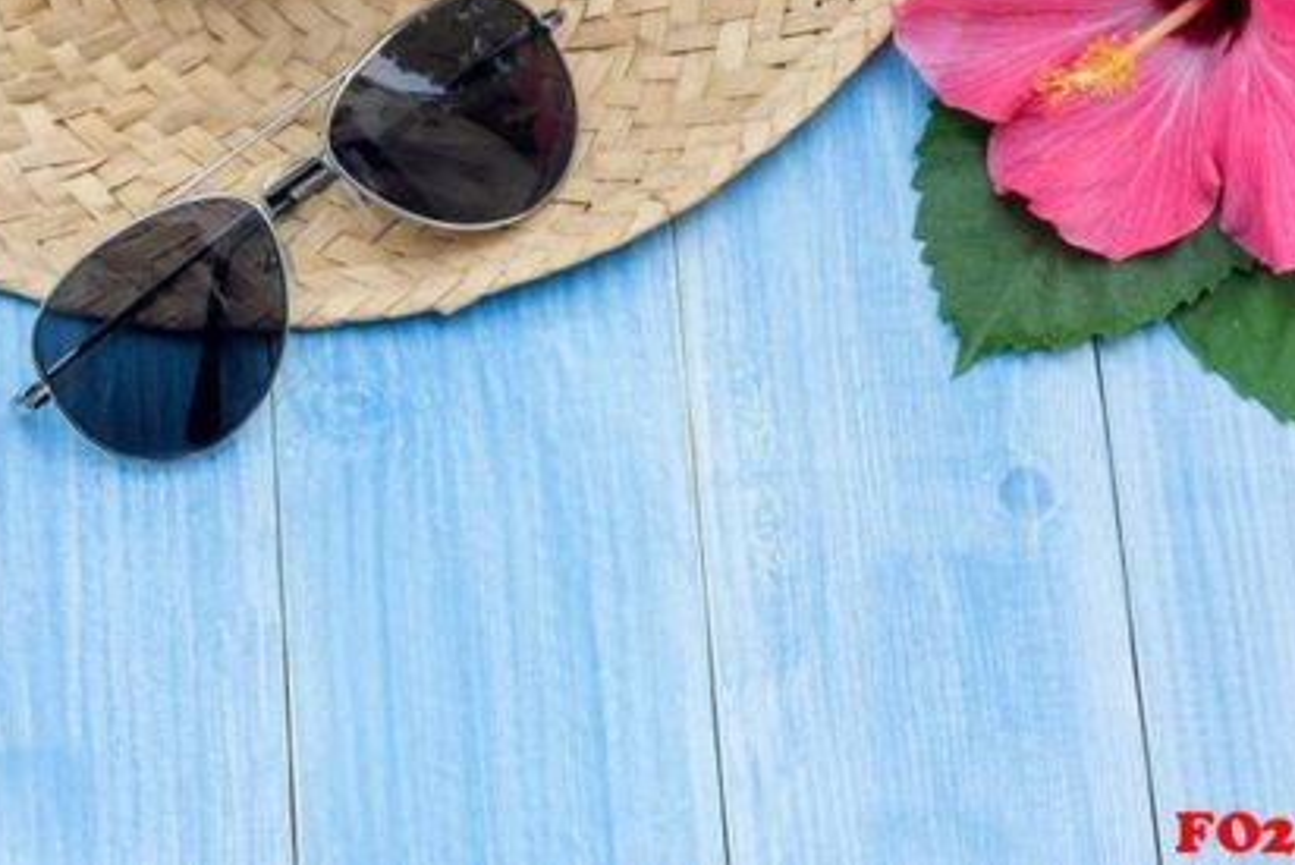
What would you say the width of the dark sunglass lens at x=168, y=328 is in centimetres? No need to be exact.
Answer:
Approx. 6 centimeters.
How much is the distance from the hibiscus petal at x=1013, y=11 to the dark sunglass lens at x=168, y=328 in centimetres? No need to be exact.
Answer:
Approx. 19 centimeters.
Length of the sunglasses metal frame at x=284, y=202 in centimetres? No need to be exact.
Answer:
Approx. 14 centimeters.
